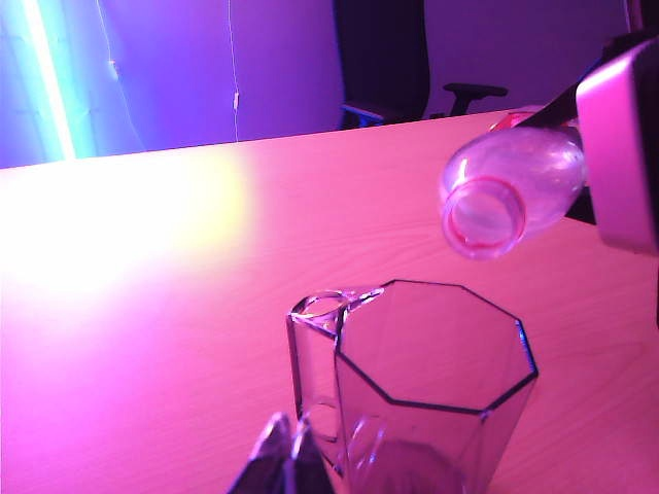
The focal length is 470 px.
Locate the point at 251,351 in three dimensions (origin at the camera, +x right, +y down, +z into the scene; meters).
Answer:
(-0.061, 0.073, 0.329)

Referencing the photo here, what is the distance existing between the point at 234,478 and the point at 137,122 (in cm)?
174.7

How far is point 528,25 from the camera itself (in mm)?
2264

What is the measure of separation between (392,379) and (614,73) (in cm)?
16.9

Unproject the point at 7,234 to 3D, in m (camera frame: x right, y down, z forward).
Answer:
(-0.328, -0.014, 0.466)

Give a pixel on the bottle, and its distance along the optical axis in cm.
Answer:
(504, 197), 18.0 cm

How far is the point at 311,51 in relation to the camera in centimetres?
190.2

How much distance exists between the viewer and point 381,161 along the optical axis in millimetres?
677

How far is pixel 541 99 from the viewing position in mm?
2524

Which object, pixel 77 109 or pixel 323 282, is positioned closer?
pixel 323 282

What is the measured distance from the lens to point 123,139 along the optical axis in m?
1.746

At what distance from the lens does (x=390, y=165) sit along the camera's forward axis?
664mm

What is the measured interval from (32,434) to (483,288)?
33.7 centimetres

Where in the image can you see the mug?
(434, 401)

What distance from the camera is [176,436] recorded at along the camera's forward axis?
0.267 meters

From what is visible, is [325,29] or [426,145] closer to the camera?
[426,145]

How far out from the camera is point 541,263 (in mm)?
440

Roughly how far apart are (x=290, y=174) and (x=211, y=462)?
1.402ft

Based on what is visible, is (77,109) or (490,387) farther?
(77,109)
